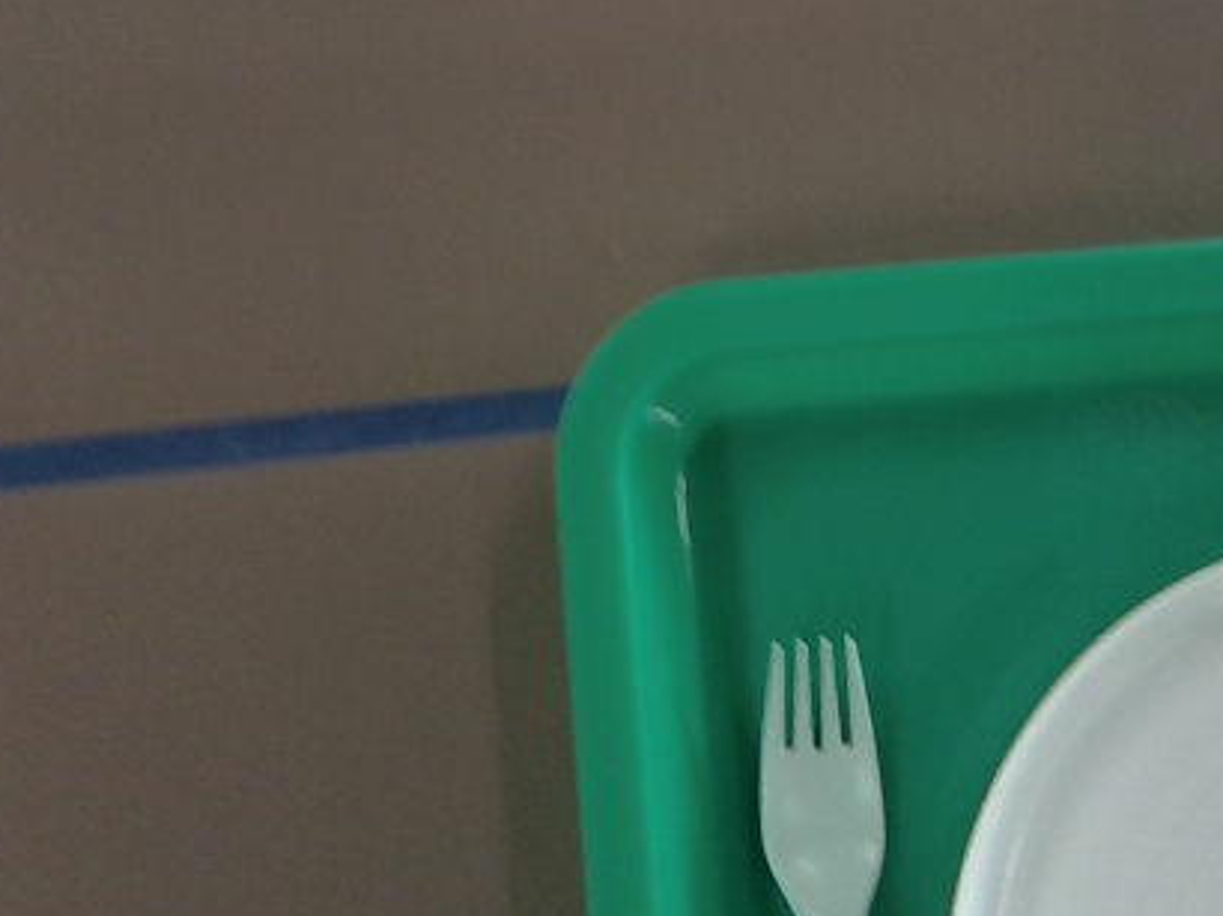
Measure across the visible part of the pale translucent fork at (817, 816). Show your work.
Real size ≈ 2.5 cm
Endpoints: (762, 816), (881, 816)
Size in the image = 881 − 762 = 119 px
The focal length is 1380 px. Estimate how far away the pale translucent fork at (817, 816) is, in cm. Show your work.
Depth = focal length × real size ÷ size in the image = 1380 × 2.5 ÷ 119 = 29.0 cm
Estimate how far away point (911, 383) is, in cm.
30.4
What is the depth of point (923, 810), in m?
0.297
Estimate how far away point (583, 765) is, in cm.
26.7
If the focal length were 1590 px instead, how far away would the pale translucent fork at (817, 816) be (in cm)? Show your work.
Depth = focal length × real size ÷ size in the image = 1590 × 2.5 ÷ 119 = 33.4 cm
